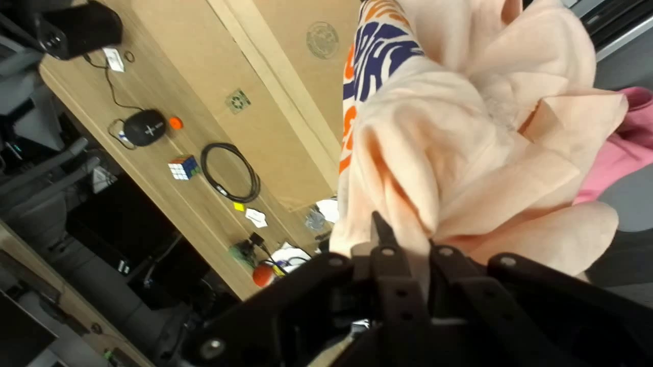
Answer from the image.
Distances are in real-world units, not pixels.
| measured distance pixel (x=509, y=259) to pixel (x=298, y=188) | 61.4 centimeters. |
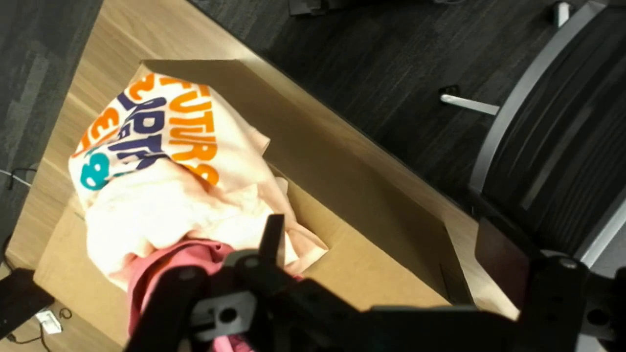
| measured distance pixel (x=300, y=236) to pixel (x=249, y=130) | 12.0 centimeters. |
